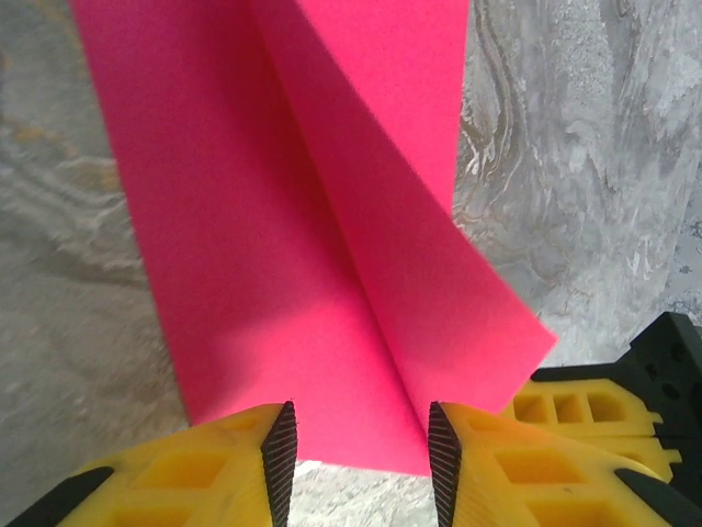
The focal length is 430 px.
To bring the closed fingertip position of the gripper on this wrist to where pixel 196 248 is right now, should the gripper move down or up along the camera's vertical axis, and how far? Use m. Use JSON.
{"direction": "up", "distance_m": 0.038}

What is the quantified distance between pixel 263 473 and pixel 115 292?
0.041 m

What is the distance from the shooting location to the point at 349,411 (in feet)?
0.438

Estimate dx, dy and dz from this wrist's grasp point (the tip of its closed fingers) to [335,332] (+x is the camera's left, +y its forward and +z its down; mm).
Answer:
(7, 28, -16)

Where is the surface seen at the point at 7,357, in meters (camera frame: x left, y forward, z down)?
(0.055, 0.067, 0.015)

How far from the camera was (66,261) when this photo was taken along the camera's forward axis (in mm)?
70

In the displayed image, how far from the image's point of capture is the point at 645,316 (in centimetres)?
52.6

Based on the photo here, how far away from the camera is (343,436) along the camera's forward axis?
0.135 m

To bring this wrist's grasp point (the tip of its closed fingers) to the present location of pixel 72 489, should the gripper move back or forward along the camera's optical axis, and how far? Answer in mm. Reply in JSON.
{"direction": "back", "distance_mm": 35}

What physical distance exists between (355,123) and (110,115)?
0.055 m

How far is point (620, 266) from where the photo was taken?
35.9cm

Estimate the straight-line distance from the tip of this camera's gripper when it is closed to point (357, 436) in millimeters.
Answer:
51

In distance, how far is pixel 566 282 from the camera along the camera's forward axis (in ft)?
0.869

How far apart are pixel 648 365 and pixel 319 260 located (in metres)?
0.138

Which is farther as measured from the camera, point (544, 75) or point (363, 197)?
point (544, 75)

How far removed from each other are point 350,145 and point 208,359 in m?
0.060

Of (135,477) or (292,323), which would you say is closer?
(135,477)

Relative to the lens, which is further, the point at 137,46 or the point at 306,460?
the point at 306,460

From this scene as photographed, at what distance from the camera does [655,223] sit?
427 millimetres

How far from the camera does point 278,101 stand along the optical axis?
0.091 metres

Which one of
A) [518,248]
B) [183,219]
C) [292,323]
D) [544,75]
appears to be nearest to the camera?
[183,219]

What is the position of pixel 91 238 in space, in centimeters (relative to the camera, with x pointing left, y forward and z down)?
(4.5, 7.2, -0.4)

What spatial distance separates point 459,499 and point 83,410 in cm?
6.8

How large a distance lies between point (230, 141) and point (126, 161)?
0.020 meters

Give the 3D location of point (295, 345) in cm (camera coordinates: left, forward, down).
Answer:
(1.6, 11.1, 2.1)

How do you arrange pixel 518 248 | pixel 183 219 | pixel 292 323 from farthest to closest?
pixel 518 248 → pixel 292 323 → pixel 183 219

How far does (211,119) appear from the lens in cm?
8.2
